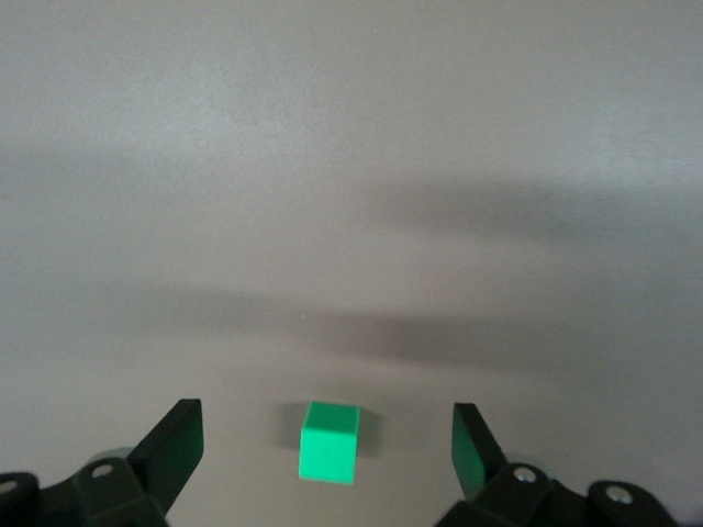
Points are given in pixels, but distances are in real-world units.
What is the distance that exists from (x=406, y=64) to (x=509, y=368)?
0.654ft

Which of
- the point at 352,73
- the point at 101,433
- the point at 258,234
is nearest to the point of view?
the point at 352,73

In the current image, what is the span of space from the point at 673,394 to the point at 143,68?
1.283 ft

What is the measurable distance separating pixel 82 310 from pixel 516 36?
0.32 m

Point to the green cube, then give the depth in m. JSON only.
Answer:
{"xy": [330, 440], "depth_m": 0.266}

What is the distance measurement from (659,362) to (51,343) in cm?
41.2

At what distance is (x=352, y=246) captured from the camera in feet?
0.88

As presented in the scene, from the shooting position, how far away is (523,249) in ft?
0.86

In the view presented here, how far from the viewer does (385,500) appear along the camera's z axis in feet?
1.01

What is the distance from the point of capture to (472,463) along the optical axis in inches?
4.85

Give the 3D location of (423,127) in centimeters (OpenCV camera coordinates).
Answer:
(4.0, -8.2, 24.9)

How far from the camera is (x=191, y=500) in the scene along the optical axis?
1.054 feet

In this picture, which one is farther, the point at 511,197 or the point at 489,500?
the point at 511,197

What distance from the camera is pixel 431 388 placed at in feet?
0.94

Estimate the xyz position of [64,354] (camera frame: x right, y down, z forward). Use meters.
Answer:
(-0.207, 0.061, 0.300)

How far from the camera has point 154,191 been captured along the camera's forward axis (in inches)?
10.60

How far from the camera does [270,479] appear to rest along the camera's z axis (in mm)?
312
